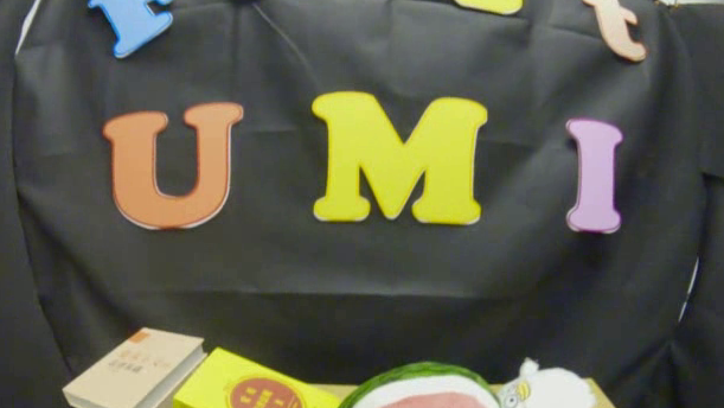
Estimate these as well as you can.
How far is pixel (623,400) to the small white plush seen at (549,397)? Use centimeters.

64.3 centimetres

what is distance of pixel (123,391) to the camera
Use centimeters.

46.8 centimetres

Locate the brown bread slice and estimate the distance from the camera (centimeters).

No brown bread slice in view, so I can't say.

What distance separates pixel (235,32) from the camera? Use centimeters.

76.5 centimetres

